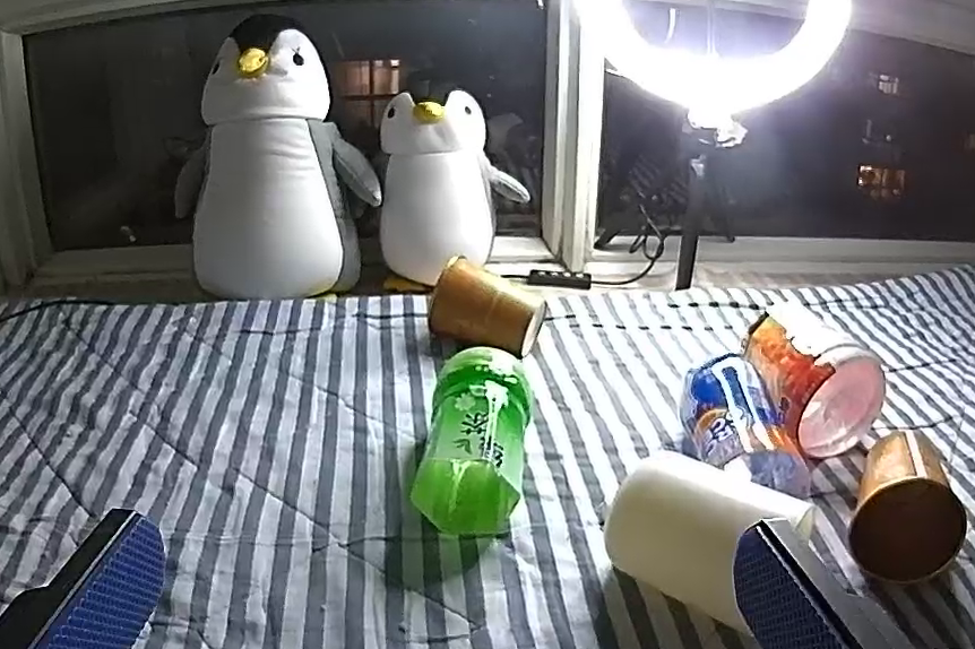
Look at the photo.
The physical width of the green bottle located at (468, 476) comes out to 0.054m.
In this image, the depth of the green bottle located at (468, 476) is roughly 0.373m.
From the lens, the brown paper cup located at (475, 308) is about 0.570m away.
